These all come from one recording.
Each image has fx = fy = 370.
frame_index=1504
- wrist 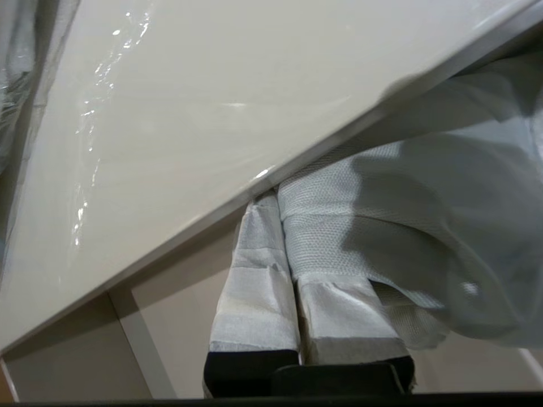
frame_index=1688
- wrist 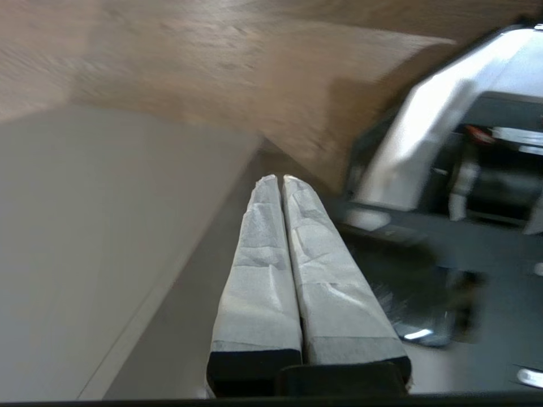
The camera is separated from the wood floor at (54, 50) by 97.2 centimetres.
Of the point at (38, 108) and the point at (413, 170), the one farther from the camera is the point at (38, 108).
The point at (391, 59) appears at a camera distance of 85.7 centimetres.
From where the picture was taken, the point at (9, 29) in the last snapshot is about 97.1 centimetres away.
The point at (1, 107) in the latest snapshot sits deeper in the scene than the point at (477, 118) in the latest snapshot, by 42.0 centimetres.
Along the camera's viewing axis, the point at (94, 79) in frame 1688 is 98.3 centimetres out.
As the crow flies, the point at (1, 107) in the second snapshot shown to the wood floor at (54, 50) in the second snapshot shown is 27.1 centimetres.
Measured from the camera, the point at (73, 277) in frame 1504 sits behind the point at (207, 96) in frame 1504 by 7.5 centimetres.
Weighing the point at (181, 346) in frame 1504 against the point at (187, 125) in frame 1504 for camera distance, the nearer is the point at (187, 125) in frame 1504.
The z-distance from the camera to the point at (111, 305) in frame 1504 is 56.4 centimetres.
